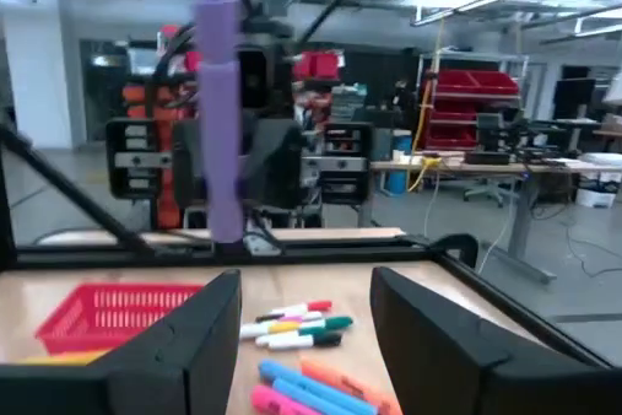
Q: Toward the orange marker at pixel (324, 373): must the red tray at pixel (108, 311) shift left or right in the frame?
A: right
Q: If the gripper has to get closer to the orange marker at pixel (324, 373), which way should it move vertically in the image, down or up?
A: down
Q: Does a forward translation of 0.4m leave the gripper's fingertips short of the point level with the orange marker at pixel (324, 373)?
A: nope
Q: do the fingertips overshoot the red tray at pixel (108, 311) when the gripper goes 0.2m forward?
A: nope
